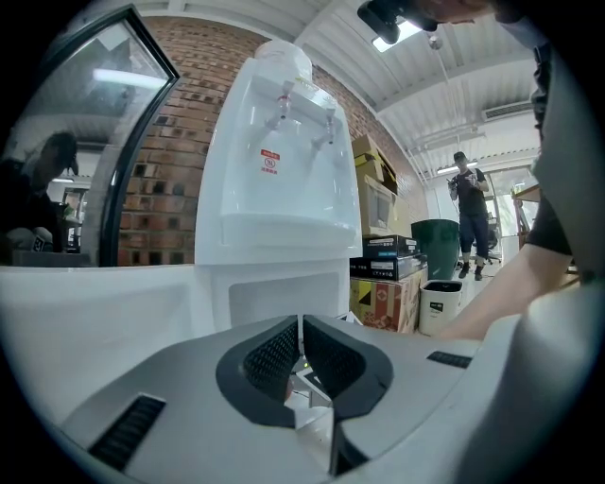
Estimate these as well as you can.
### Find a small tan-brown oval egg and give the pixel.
This photo doesn't show any small tan-brown oval egg.

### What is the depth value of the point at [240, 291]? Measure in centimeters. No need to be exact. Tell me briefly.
Somewhere near 17 centimeters.

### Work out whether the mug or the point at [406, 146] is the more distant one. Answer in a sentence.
This photo doesn't show any mug.

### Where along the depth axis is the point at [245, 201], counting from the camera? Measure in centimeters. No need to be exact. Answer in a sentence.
The depth is 17 centimeters.

